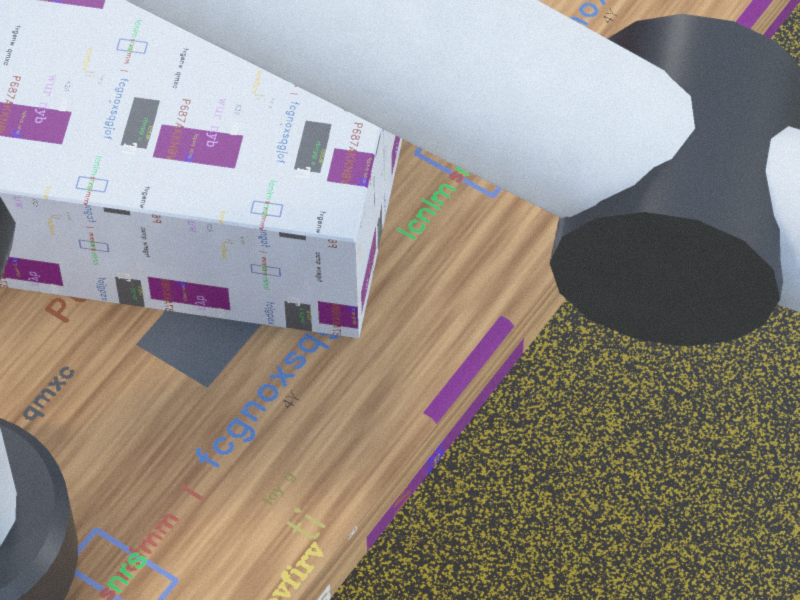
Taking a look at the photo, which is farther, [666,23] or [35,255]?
[35,255]

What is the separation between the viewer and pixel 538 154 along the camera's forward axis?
0.659 meters

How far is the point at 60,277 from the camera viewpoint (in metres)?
0.932

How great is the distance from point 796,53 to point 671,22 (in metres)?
1.264

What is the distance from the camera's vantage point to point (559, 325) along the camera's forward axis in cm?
181.7

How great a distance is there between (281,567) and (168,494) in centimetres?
4.6

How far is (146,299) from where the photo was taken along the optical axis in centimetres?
93.4

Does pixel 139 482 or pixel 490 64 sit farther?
pixel 139 482

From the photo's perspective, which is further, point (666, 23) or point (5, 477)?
point (5, 477)

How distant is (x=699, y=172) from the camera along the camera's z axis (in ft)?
2.200

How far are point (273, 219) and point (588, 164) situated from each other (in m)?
0.240

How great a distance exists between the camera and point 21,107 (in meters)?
0.913

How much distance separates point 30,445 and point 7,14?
15.7 centimetres

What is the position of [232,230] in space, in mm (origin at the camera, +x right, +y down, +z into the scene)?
(-54, -22, 890)

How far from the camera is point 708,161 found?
0.672 meters

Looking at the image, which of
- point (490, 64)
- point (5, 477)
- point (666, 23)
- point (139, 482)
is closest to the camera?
point (490, 64)

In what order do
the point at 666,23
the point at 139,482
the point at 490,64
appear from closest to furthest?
the point at 490,64
the point at 666,23
the point at 139,482

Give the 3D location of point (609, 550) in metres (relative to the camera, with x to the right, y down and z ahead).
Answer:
(0.130, 0.156, 1.725)

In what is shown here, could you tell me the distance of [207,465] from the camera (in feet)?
2.969

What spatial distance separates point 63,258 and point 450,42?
31.5 centimetres

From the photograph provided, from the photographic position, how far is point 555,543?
5.671 ft

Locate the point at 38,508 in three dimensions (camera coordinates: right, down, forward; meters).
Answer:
(-0.112, 0.064, 0.857)

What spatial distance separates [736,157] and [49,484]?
281mm
